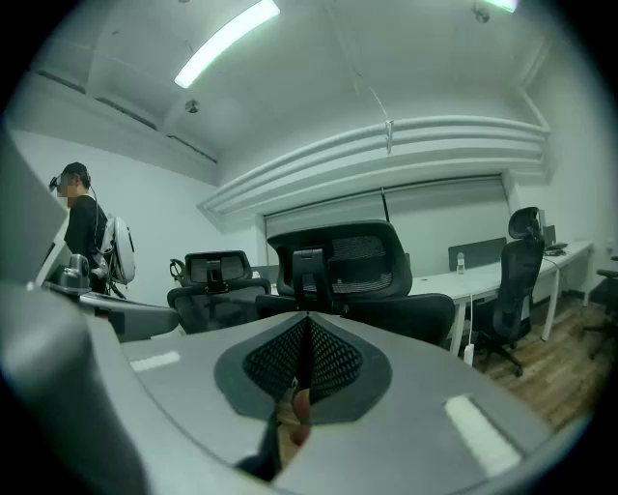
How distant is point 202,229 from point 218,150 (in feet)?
5.450

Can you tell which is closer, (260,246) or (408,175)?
(408,175)

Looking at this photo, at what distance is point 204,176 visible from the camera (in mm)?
2232

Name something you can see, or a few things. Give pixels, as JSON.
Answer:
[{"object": "chair", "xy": [352, 275]}]

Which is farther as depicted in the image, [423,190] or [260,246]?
[260,246]

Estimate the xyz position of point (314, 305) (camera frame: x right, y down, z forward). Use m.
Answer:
(0.007, 0.105, 0.236)

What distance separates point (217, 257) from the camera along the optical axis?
0.607 metres

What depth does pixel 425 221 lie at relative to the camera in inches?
54.32

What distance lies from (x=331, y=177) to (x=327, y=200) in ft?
1.026

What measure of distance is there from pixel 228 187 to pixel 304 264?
6.168 ft

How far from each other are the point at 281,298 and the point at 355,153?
1.436 meters

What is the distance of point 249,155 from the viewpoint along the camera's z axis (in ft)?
7.030

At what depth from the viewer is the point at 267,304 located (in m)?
0.384

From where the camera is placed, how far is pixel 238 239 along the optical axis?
2269 millimetres

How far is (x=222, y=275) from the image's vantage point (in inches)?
23.85

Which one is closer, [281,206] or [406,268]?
[406,268]

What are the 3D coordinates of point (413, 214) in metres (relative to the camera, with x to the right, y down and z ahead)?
(1.172, -0.338, 1.434)

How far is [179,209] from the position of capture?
174.5 cm
